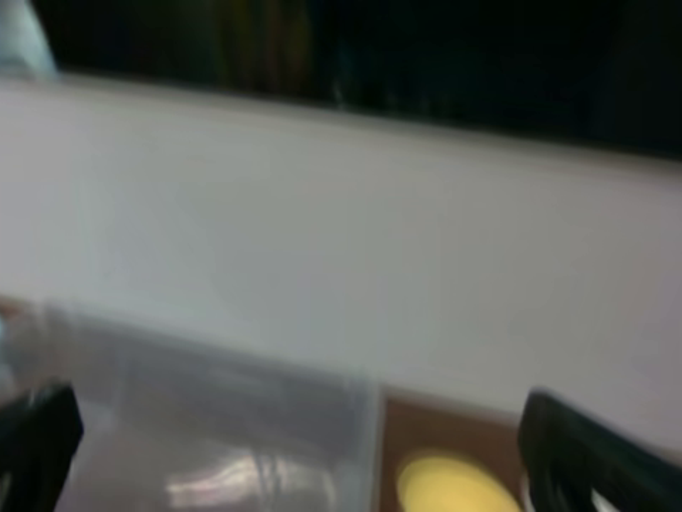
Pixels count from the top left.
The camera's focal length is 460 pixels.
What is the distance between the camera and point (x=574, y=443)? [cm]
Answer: 8.0 centimeters
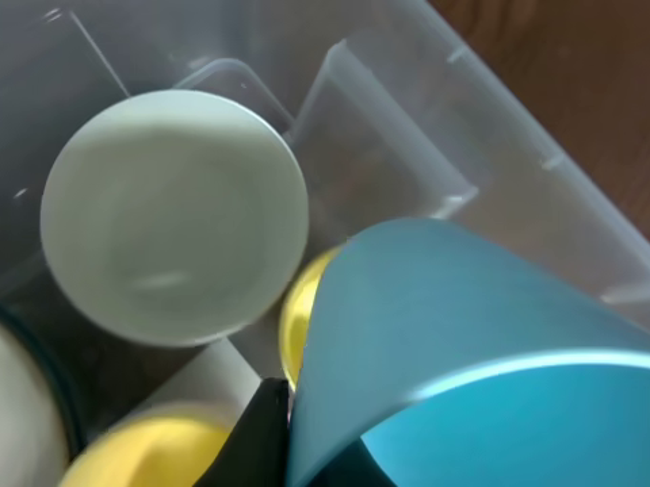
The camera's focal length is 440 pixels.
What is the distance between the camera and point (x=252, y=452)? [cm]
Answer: 6.1 centimeters
